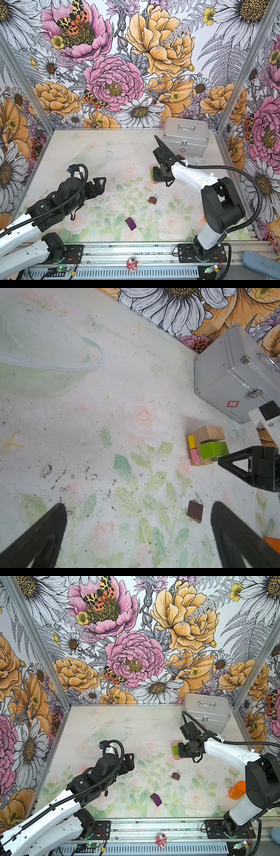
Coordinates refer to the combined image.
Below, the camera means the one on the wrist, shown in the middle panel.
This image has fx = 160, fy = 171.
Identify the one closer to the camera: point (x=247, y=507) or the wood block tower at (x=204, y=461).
The wood block tower at (x=204, y=461)
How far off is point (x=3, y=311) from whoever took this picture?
Approximately 27.2 cm
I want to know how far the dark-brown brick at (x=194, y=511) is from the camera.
Approximately 33.6 cm
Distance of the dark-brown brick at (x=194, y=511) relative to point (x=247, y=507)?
Approximately 22.4 cm
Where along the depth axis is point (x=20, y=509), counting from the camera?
Approximately 20.3 cm
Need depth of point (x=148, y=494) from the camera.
Approximately 30.4 cm
